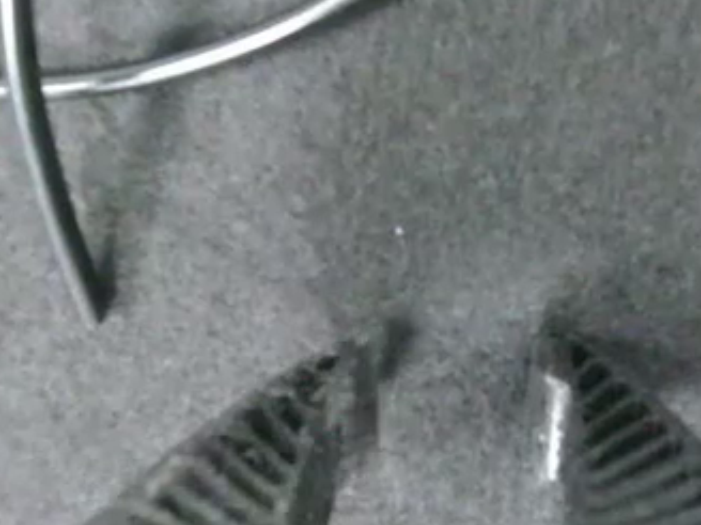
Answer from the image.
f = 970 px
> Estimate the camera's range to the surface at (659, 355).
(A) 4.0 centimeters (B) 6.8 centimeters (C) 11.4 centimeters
(C)
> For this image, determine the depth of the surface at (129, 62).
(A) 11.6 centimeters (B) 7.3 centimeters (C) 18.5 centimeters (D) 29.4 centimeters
(A)
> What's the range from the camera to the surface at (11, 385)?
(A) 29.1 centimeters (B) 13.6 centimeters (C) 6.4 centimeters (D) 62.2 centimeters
(B)
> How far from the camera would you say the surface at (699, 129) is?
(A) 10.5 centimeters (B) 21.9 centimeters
(A)
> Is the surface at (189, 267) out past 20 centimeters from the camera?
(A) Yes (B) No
(B)
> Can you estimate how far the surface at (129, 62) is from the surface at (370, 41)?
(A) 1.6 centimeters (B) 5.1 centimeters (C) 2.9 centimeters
(C)
